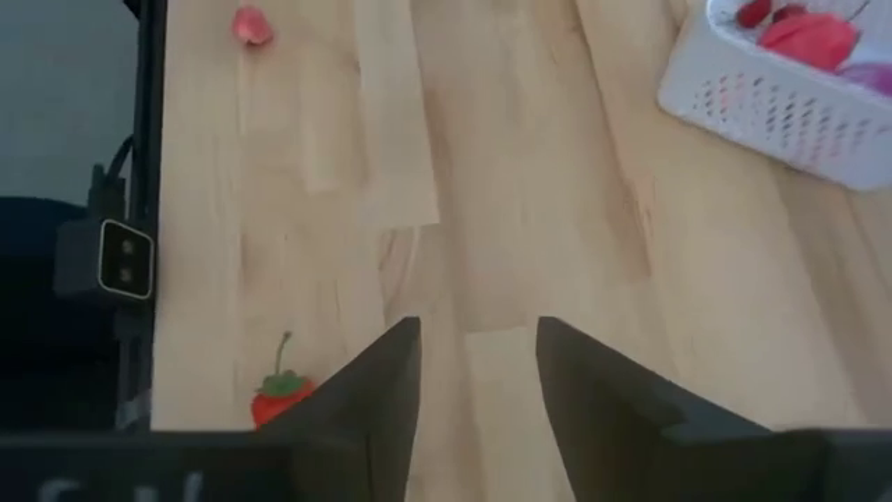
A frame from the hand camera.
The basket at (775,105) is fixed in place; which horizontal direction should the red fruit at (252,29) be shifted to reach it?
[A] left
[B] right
[B] right
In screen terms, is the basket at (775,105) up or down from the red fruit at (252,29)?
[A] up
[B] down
[B] down
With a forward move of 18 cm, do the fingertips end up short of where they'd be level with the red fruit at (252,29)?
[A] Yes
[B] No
[A] Yes
